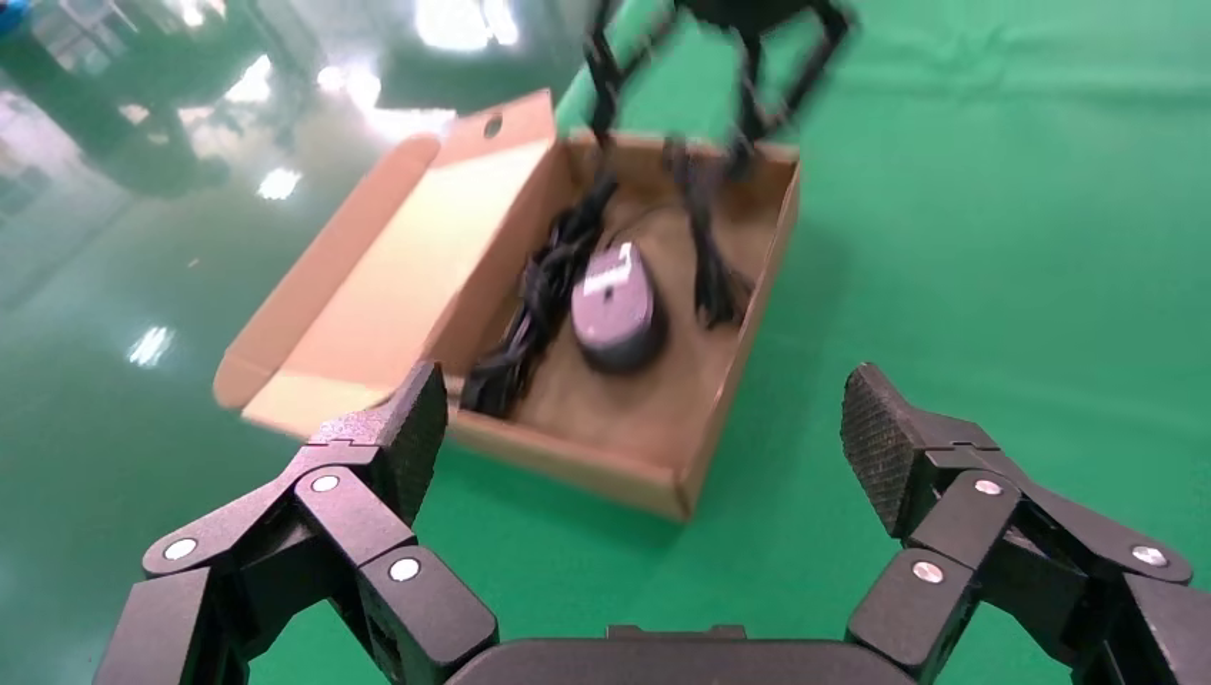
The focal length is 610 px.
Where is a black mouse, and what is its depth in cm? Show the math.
Location: (620, 317)
Edge pixels: (575, 329), (657, 295)
Span in the image = √((657 - 575)² + (329 - 295)²) = 89 px
Physical span ≈ 5.3 cm
Depth = focal length · physical span / span in the image = 610 · 5.3 / 89 = 36.3 cm
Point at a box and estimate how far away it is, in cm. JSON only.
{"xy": [594, 417], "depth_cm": 37.4}
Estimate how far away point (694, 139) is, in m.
0.470
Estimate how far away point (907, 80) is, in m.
0.438
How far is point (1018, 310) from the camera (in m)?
0.334
